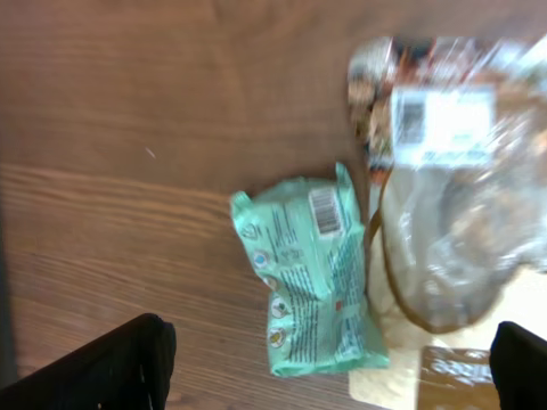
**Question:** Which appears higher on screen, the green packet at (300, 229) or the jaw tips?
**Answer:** The green packet at (300, 229)

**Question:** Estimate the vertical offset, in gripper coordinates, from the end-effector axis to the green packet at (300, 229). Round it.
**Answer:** 0.04 meters down

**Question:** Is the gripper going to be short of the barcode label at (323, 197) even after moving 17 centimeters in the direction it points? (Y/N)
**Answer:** N

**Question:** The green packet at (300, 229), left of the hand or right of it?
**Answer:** Left

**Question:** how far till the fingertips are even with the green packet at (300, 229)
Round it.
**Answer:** 0.12 meters

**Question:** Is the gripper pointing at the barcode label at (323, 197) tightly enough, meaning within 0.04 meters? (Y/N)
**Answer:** Y

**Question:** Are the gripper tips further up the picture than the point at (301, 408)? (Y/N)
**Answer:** Y

